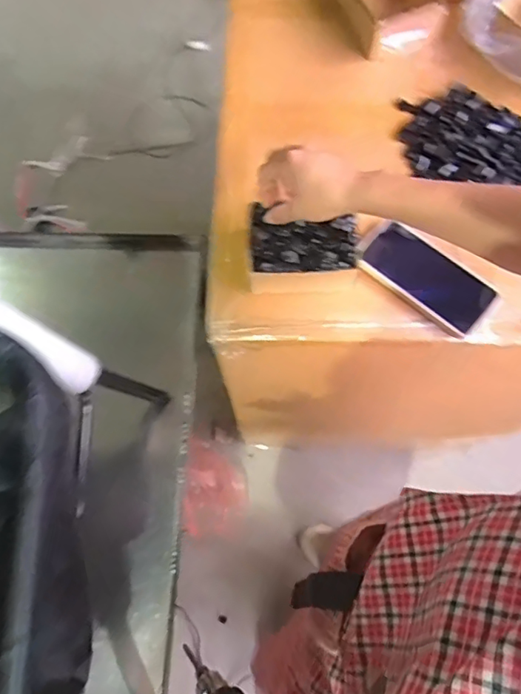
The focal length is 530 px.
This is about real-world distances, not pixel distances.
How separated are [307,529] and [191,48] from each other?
1589 mm

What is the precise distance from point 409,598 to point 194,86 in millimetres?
1792

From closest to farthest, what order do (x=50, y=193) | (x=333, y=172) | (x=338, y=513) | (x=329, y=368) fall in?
(x=333, y=172) → (x=329, y=368) → (x=338, y=513) → (x=50, y=193)

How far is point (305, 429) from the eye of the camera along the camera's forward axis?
1.045 metres

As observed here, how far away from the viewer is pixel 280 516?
136.5 cm

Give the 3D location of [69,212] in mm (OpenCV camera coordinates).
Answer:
(-595, -419, 1648)

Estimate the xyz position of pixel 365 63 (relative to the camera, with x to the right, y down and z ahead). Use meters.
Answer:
(0.145, -0.391, 0.727)

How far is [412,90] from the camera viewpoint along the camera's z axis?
72.5 cm

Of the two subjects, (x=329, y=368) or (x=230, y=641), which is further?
(x=230, y=641)

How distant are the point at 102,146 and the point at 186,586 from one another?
1393mm

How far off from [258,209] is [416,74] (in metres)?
0.342

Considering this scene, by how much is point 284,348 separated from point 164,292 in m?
0.264

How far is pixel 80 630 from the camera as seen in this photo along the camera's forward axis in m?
0.452

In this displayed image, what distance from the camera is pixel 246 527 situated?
1328 mm

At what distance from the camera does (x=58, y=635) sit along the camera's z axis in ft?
1.354

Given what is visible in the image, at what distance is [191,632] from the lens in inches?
45.52

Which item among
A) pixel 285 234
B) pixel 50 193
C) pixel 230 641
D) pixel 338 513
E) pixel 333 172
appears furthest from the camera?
pixel 50 193

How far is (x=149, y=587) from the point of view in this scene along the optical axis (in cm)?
63.8

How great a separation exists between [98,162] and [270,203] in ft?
4.139

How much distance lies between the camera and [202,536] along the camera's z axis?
1.265 m

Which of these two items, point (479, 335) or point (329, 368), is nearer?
point (479, 335)

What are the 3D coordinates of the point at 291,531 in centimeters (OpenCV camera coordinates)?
(8.1, 47.7, 136.5)

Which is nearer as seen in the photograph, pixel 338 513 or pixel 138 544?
pixel 138 544
